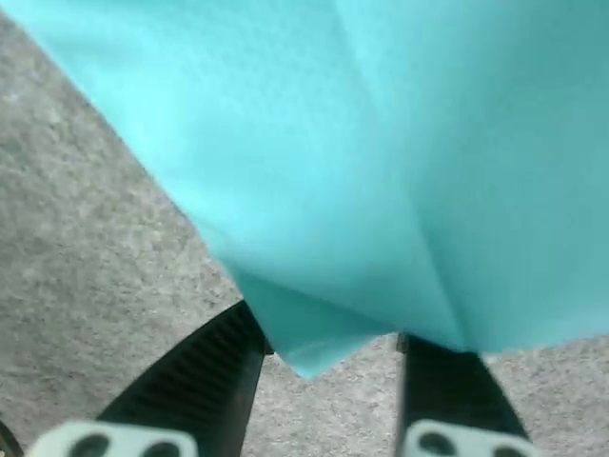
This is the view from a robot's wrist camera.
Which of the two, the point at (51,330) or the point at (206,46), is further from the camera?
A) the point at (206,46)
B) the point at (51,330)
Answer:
B)
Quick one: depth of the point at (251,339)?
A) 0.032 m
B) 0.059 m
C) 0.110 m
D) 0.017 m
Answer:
C)
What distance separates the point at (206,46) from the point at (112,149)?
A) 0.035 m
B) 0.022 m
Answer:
A)
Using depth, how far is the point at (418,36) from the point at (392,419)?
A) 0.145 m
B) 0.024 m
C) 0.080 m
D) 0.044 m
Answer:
A)
